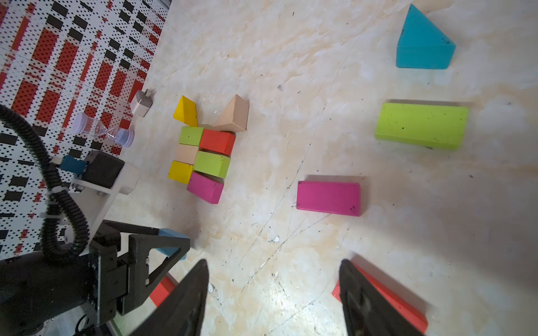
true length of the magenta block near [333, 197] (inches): 2
